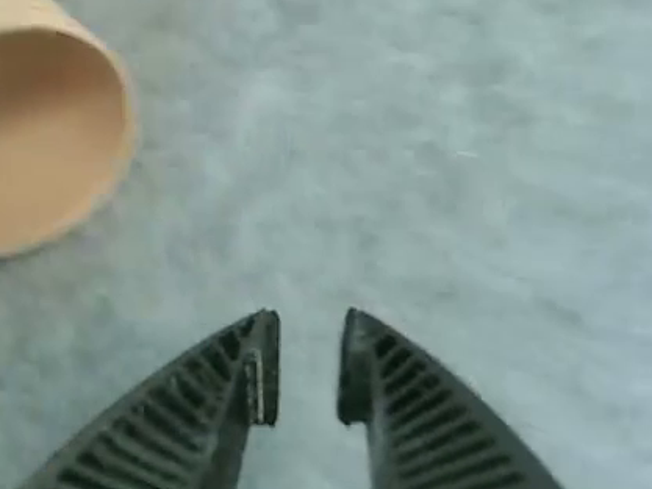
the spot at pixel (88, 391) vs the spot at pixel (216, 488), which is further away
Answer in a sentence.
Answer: Given the spot at pixel (88, 391) and the spot at pixel (216, 488), the farther one from the lens is the spot at pixel (88, 391).
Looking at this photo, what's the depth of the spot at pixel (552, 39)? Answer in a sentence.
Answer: The range from the camera to the spot at pixel (552, 39) is 20.9 centimetres.
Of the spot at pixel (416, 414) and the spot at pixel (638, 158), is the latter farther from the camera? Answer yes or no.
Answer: yes
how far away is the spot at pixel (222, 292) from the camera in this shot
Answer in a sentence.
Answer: Relative to the camera, the spot at pixel (222, 292) sits at a depth of 22.1 centimetres.
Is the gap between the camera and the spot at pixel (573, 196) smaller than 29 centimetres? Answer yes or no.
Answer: yes
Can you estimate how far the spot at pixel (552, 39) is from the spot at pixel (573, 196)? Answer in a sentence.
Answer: A string stretched from the spot at pixel (573, 196) to the spot at pixel (552, 39) would measure 4.9 centimetres.
